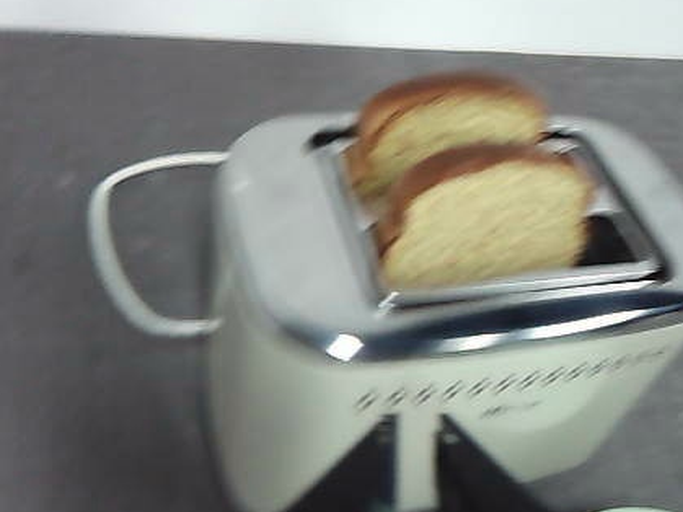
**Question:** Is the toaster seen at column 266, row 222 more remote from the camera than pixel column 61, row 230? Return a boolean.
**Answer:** false

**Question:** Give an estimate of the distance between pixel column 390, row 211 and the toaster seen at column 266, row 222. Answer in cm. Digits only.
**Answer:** 5.6

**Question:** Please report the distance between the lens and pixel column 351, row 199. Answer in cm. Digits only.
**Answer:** 35.9

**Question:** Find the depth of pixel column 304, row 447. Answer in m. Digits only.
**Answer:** 0.353

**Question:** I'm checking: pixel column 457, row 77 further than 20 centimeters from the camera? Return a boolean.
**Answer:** true

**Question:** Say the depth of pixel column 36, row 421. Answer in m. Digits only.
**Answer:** 0.450

